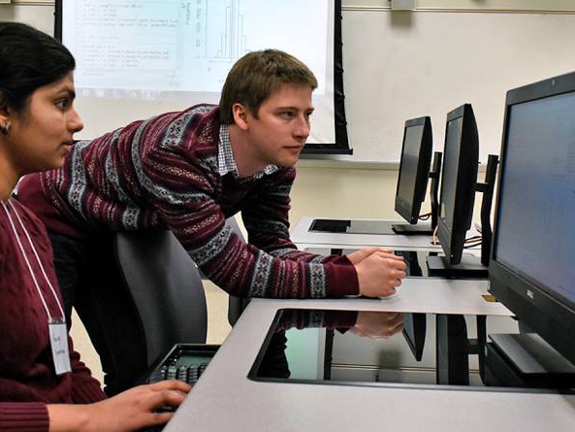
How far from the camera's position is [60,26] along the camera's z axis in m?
3.43

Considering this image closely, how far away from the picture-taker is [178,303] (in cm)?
139

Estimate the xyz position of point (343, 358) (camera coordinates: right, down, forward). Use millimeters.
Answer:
(82, 208, 914)

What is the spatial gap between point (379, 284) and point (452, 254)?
0.88ft

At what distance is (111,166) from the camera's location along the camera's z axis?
1.38 meters

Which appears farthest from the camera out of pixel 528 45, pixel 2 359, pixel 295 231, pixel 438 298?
pixel 528 45

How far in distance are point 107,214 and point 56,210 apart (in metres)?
0.18

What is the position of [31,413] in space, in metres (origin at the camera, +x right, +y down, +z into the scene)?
(-0.32, 0.25, 0.79)

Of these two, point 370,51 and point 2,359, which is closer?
point 2,359

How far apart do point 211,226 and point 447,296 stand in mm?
516

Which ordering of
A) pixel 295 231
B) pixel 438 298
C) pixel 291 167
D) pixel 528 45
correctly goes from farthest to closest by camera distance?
pixel 528 45 → pixel 295 231 → pixel 291 167 → pixel 438 298

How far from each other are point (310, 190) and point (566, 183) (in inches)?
107

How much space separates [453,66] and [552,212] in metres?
2.71

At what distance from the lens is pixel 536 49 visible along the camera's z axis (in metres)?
3.32

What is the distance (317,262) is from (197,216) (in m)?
0.33

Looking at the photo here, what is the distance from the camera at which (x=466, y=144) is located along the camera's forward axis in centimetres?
136

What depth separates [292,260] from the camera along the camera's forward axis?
1.38 metres

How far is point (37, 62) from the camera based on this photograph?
3.00 feet

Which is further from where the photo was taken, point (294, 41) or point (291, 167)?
point (294, 41)

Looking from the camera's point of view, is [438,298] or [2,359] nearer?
[2,359]

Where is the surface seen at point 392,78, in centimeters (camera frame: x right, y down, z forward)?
(57, -75, 338)

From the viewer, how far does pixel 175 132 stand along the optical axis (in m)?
1.27

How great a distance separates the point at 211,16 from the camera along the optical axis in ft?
11.1
